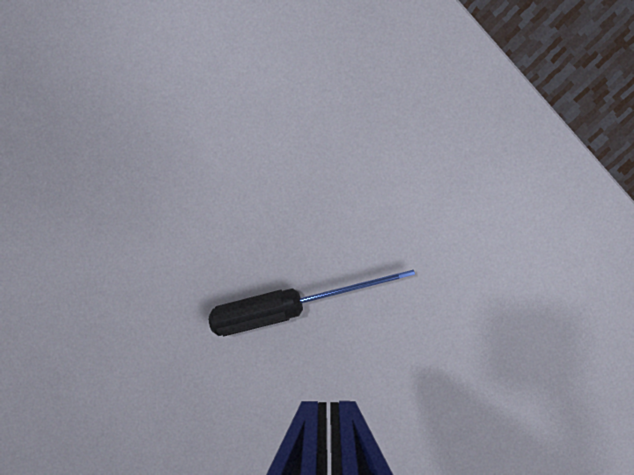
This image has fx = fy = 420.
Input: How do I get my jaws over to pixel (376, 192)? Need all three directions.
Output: 31 mm to the right, 39 mm up and 167 mm forward in the hand's frame.
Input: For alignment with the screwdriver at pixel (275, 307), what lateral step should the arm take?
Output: 32 mm to the left.
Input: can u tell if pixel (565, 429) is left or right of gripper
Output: Right, no doubt.
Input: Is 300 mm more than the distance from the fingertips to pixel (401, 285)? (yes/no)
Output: yes
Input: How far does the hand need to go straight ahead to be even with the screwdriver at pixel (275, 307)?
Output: Roughly 147 mm.
